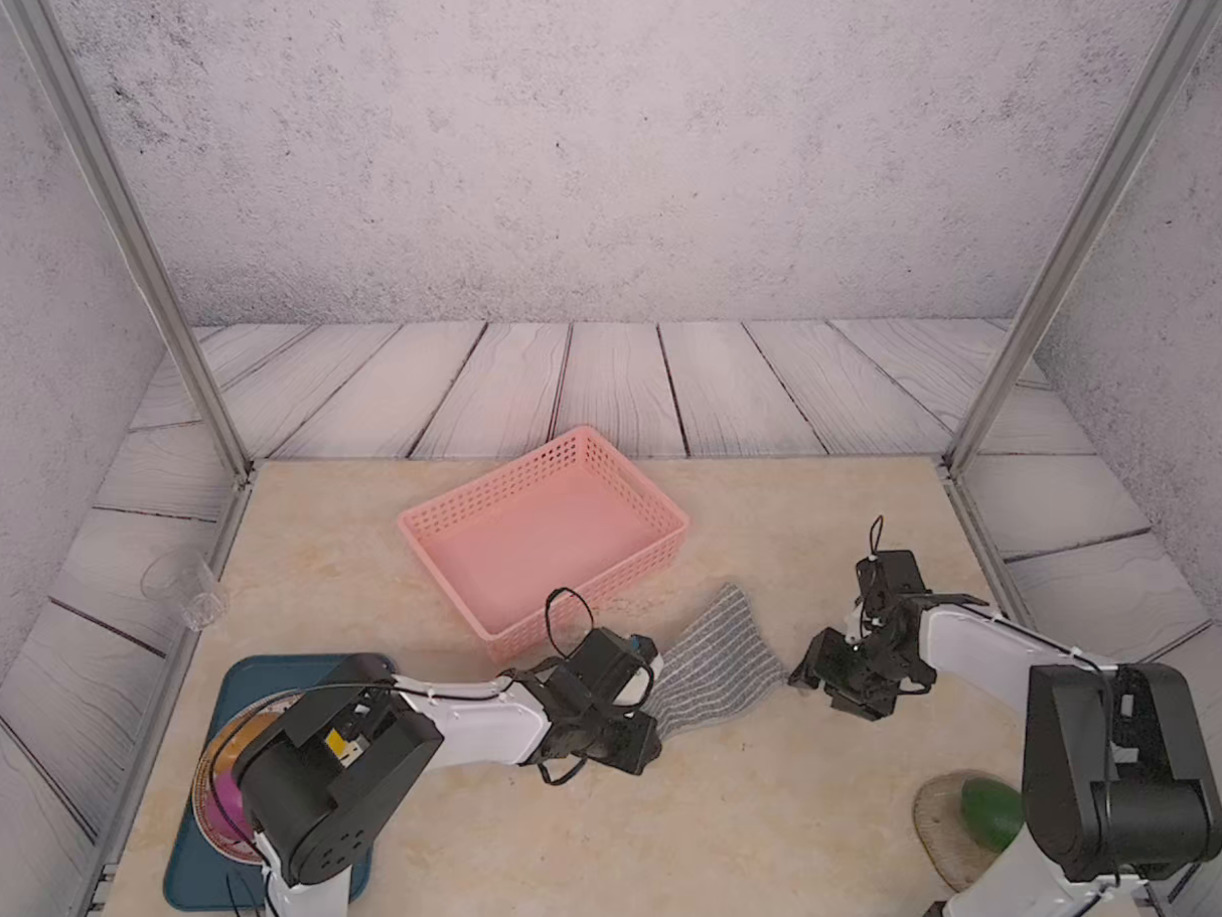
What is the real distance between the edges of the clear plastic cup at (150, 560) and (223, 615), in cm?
11.9
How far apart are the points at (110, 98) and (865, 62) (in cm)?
84.2
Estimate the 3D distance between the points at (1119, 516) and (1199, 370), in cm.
19.7
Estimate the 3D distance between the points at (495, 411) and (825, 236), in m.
0.529
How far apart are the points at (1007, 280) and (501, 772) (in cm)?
92.9
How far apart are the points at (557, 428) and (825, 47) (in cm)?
61.6
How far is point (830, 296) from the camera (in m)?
1.052
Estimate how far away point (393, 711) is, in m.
0.535
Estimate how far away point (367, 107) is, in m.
0.869
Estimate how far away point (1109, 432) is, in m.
0.940
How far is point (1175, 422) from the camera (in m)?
0.837
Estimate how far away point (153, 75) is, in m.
0.839
